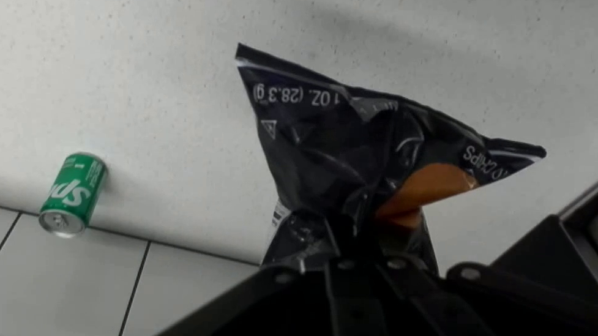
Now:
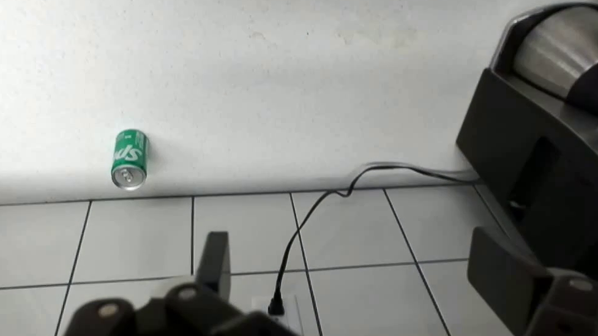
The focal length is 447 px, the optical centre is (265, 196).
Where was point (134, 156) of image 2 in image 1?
[77, 199]
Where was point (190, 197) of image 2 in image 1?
[146, 242]
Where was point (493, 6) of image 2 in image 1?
[596, 154]
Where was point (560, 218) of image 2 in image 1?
out of view
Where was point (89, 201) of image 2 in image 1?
[17, 213]
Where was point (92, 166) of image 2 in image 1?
[28, 177]
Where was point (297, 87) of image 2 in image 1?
hidden
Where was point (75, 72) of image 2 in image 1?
[26, 68]
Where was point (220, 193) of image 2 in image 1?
[183, 247]
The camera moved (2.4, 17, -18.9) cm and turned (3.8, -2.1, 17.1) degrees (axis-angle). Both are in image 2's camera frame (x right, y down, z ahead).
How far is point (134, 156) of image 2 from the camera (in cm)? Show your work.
Match in image 1: (77, 199)
Lens distortion: small
Corrected for the turn = (77, 199) rotated by (-3.8, 2.1, -17.1) degrees = (108, 280)
Shift in y = 280 - 156 = 124 px
Pixels from centre = 280 - 196 = 84 px
Depth = (focal length * move down - pixels from centre * move ahead) / shift = (447 * 17 - 84 * (-18.9)) / 124 = (7599 - (-1587.6)) / 124 = 9186.6 / 124 = 74.1 cm
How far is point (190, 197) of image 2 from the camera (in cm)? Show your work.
Match in image 1: (146, 242)
Lens distortion: small
Corrected for the turn = (146, 242) rotated by (-3.8, 2.1, -17.1) degrees = (185, 302)
Shift in y = 302 - 197 = 105 px
Pixels from centre = 302 - 196 = 106 px
Depth = (focal length * move down - pixels from centre * move ahead) / shift = (447 * 17 - 106 * (-18.9)) / 105 = (7599 - (-2003.4)) / 105 = 9602.4 / 105 = 91.5 cm
